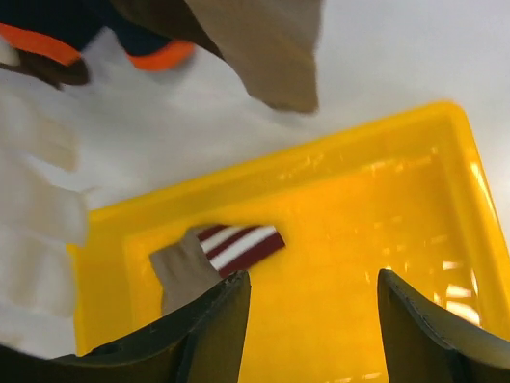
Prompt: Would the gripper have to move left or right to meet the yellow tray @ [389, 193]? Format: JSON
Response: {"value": "right"}

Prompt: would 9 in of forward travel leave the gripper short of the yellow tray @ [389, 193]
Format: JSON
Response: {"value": false}

